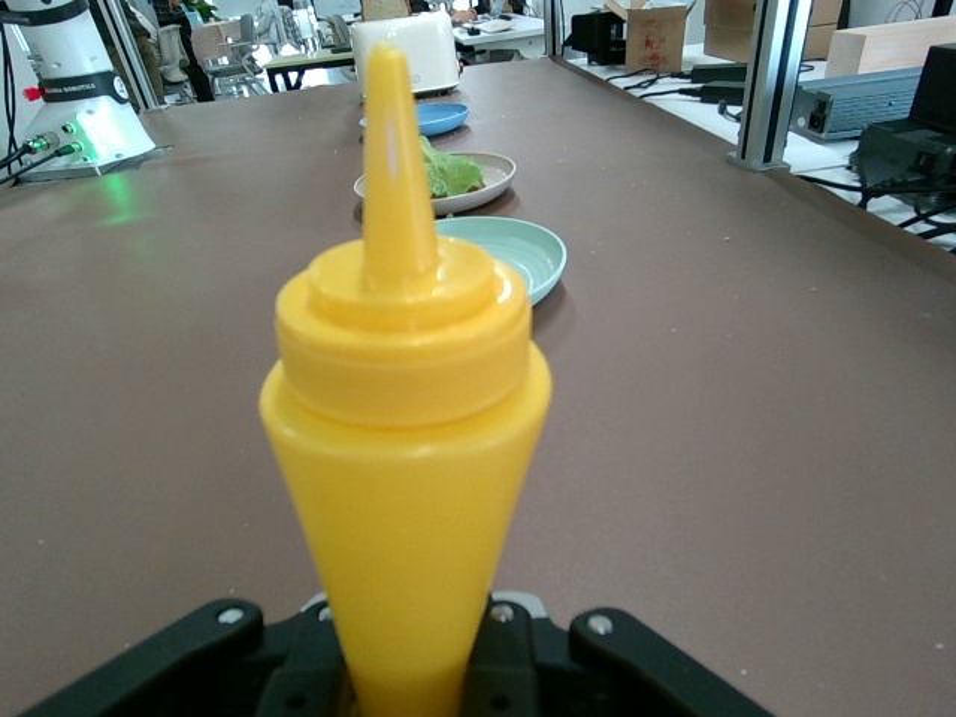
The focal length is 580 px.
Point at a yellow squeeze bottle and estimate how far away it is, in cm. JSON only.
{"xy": [407, 392], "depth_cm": 6.7}
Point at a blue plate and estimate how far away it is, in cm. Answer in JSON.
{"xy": [439, 118], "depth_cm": 106.0}
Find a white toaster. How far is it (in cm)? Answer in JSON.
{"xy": [423, 36], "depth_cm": 127.0}
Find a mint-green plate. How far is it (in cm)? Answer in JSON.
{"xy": [532, 250], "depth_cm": 51.7}
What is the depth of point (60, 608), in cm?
26.9
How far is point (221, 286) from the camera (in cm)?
55.8
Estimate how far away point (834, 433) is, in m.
0.313
